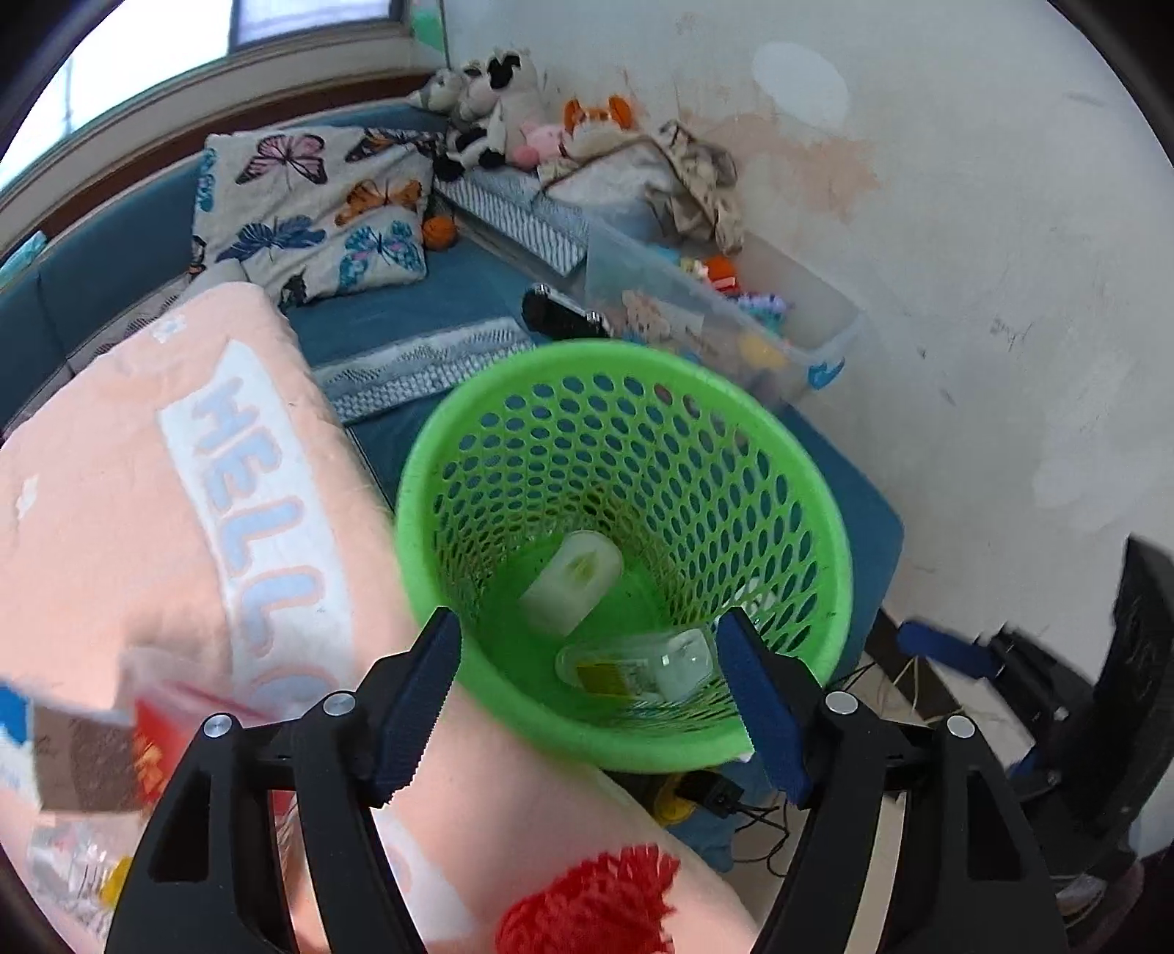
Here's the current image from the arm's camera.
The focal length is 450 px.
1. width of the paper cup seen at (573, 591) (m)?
about 0.062m
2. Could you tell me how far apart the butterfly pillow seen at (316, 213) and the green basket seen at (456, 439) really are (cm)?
about 87.7cm
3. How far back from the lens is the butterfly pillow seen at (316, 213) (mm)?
about 693mm
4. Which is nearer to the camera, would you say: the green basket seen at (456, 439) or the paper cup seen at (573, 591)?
the green basket
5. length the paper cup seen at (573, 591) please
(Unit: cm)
about 10.9cm
